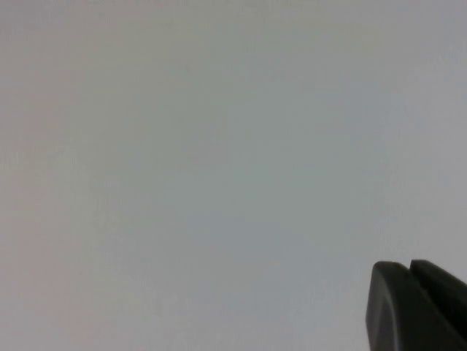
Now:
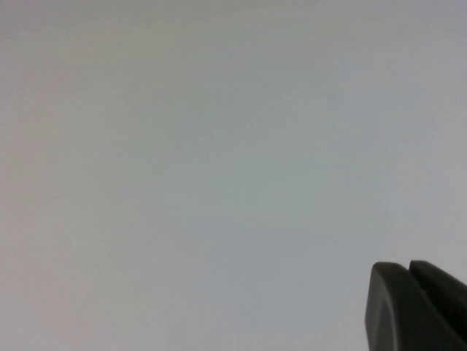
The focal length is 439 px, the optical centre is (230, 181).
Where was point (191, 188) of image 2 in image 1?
out of view
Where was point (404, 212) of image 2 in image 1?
[264, 233]
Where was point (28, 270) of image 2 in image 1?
out of view
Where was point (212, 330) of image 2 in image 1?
out of view
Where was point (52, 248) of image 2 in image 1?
out of view
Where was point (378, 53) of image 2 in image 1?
[217, 21]
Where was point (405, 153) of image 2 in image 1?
[260, 155]
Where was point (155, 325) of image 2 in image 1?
out of view
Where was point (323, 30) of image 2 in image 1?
out of view
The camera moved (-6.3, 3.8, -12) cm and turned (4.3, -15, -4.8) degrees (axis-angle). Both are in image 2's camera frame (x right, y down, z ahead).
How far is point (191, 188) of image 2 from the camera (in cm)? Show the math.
In image 1: out of view, so can't triangulate
Estimated depth: about 43.3 cm
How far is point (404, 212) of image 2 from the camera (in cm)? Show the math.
In image 1: (264, 233)
Lens distortion: small
Without the rotation = (264, 233) rotated by (-4.3, 15, 4.8) degrees = (380, 279)
Parallax in y = 279 - 212 = 67 px
Pixels from centre = 279 - 181 = 98 px
Depth = (focal length * move down - pixels from centre * move ahead) / parallax = (439 * 3.8 - 98 * (-12)) / 67 = (1668.2 - (-1176)) / 67 = 2844.2 / 67 = 42.5 cm
